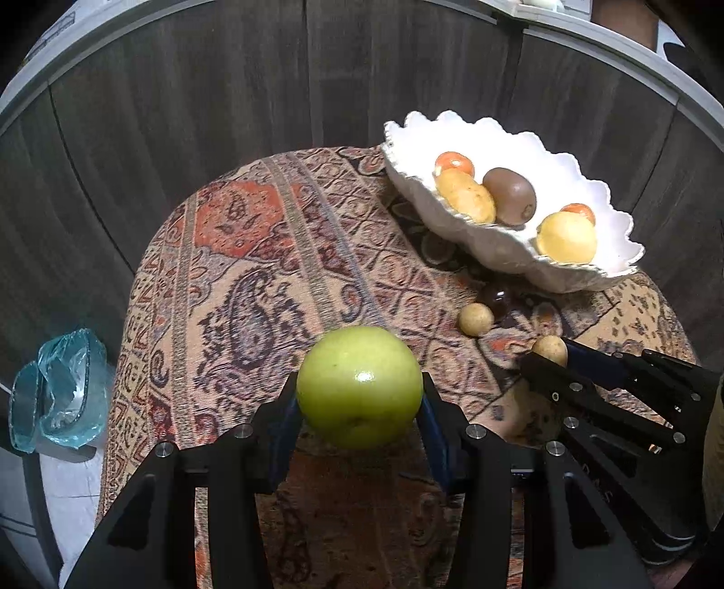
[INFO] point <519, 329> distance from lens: 7.0 in
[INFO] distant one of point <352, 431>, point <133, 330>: point <133, 330>
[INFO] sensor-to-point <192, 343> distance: 6.3 in
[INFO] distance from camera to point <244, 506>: 1.9 in
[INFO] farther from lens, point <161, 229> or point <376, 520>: point <161, 229>
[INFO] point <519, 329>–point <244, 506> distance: 7.7 in
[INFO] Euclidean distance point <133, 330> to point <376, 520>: 8.3 in
